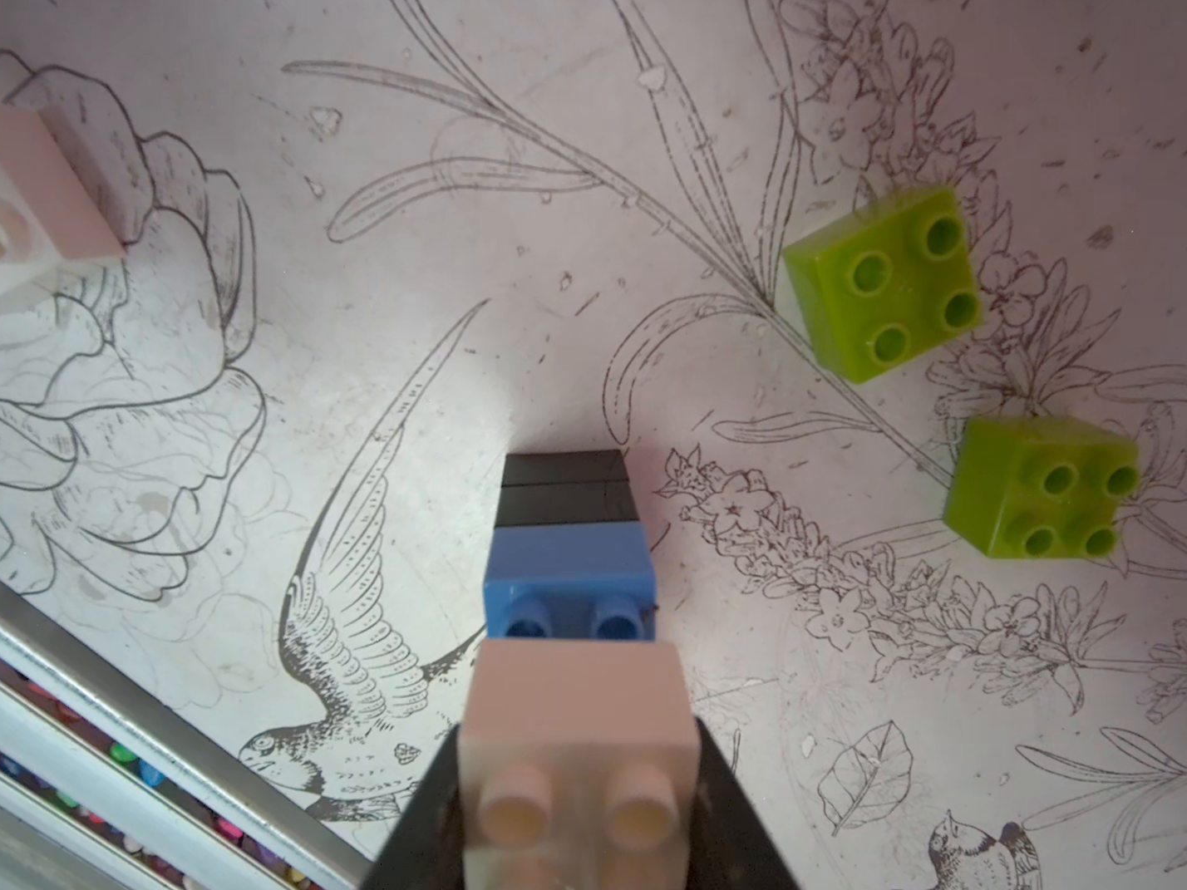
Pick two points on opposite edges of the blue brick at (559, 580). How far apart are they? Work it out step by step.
Actual size: about 3.1 cm
Edge pixels: (485, 580), (654, 580)
Apparent size = 654 - 485 = 169 px
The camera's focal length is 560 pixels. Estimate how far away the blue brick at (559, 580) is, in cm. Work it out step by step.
Depth = focal length * actual size / apparent size = 560 * 3.1 / 169 = 10.3 cm
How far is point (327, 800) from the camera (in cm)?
19.0
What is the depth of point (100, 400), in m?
0.14
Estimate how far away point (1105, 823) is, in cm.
20.9
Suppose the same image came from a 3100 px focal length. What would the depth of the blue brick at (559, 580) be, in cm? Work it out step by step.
Depth = focal length * actual size / apparent size = 3100 * 3.1 / 169 = 56.9 cm
